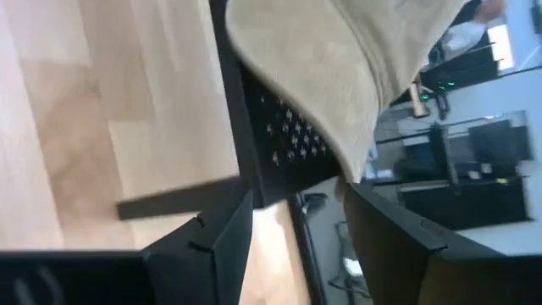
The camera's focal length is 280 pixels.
Input: How far off is the point at (27,62) from the point at (211,123), in meters? Reply in plain English.
Output: About 0.18 m.
Input: Could you estimate how far the point at (434,75) is from the camera, in meters? Reply in plain English.
Output: It's roughly 2.54 m from the lens.
Input: i need the depth for the point at (390,157)
Measure in meters. Reply in plain English.
Output: 2.90 m or so.
Input: distance camera the point at (443,162)
Measure in meters. Reply in plain English.
Output: Maybe 2.46 m.
Input: Estimate how far the point at (68,21) lies from the point at (514,224) in the physical scene. Measure in meters. Reply in plain English.
Output: Somewhere around 4.18 m.
